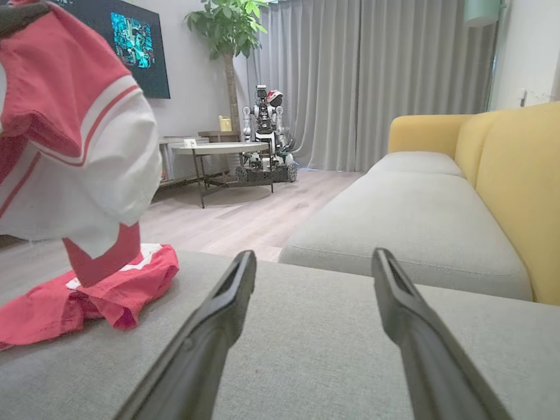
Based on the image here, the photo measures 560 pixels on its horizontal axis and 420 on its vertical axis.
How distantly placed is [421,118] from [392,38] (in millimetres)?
1341

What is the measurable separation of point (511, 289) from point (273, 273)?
470 millimetres

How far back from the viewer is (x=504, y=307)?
0.351 metres

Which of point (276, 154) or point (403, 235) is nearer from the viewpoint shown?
point (403, 235)

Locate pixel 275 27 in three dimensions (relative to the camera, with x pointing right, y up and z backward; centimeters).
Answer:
(-5.6, 240.7, -399.6)

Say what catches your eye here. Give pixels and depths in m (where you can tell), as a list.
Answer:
- round table (215, 149): 2.281 m
- garment (52, 134)

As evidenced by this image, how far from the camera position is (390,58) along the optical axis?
3.407m

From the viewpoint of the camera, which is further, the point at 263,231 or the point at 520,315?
the point at 263,231

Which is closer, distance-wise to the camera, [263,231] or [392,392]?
[392,392]

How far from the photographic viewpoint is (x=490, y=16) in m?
2.460

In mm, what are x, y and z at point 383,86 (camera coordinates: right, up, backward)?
(1261, 1500, -3505)

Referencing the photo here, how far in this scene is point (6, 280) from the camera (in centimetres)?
135.7

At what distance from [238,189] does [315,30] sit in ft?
7.668

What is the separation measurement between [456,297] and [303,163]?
3.916 m

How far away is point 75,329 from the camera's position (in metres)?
0.363

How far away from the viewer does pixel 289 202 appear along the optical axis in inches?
96.30

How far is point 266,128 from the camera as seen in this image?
311.2cm

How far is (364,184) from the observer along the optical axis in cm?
126.3
